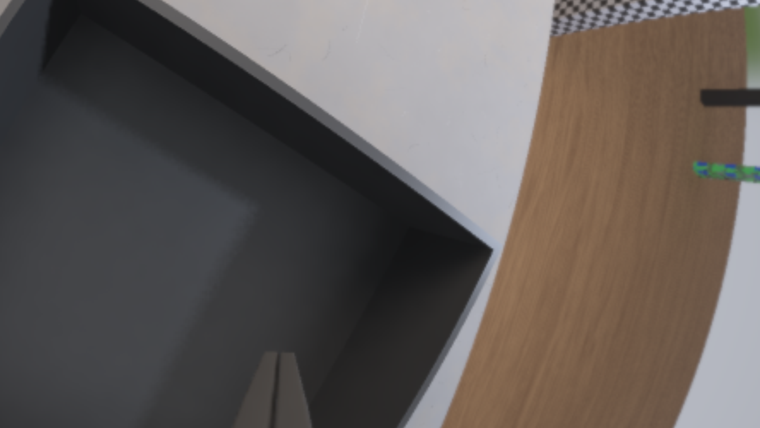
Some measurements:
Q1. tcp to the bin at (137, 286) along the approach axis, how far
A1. 11.8 cm

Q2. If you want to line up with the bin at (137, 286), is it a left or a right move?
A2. left

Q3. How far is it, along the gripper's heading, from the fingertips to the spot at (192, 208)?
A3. 14.5 cm

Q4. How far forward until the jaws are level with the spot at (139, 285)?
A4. 11.9 cm

